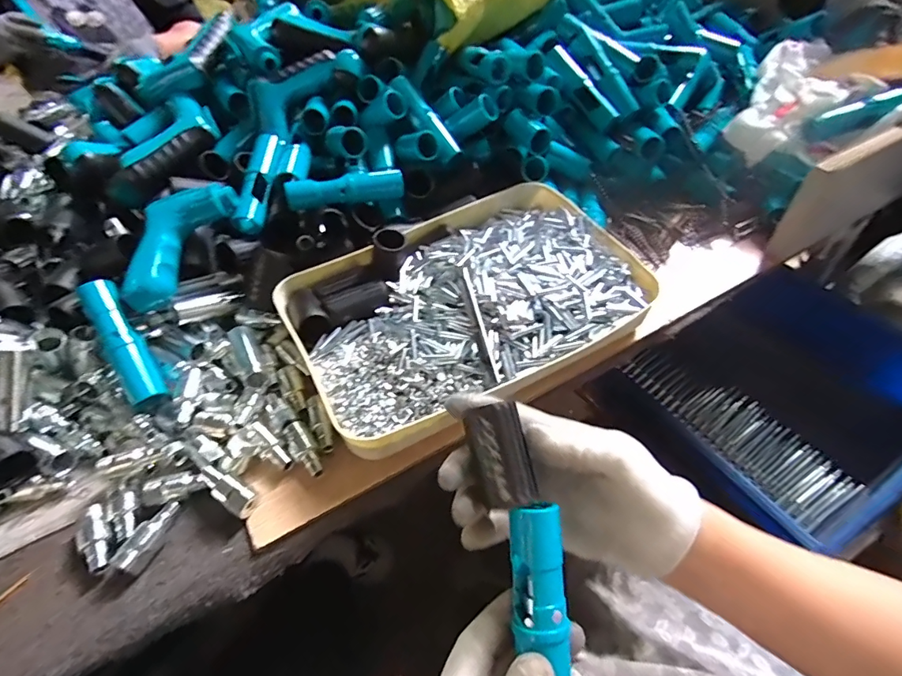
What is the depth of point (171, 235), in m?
0.422
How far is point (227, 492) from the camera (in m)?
0.357
